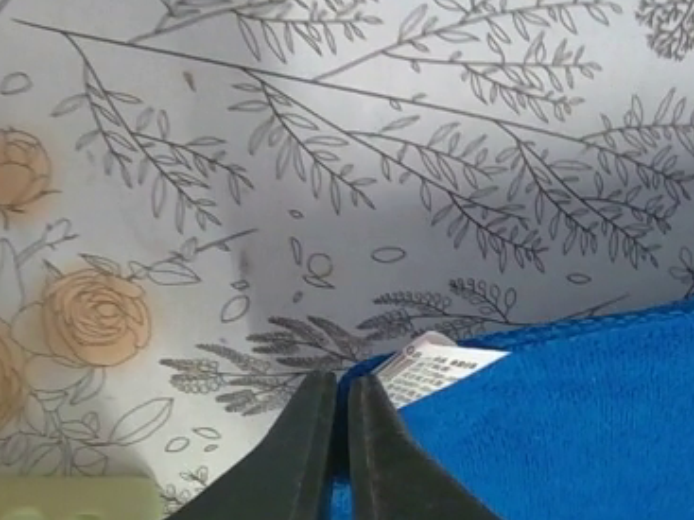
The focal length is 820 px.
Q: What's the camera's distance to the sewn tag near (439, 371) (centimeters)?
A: ~19.7 centimeters
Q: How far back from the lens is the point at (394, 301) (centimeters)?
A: ~19.9 centimeters
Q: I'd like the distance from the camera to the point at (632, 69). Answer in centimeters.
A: ~18.1 centimeters
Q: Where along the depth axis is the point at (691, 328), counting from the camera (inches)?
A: ~7.7 inches
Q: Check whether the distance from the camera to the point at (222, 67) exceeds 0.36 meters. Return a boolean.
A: false
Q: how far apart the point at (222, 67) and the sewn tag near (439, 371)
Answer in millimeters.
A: ~87 millimeters
